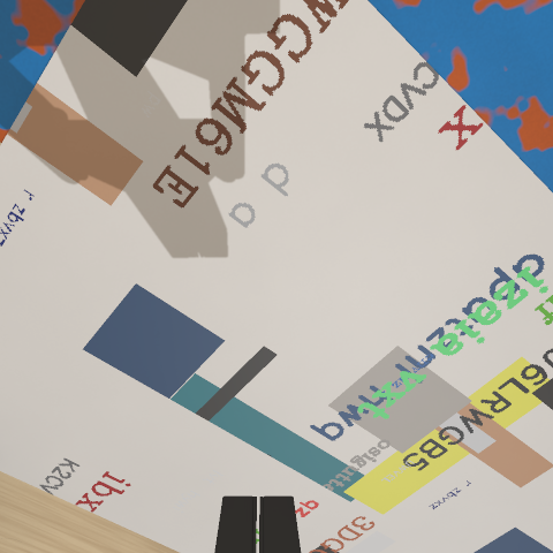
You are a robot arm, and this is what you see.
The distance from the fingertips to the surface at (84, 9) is 12.9cm.
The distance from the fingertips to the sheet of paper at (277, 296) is 6.5cm.
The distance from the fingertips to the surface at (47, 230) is 9.9cm.
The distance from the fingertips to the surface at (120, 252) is 8.3cm.
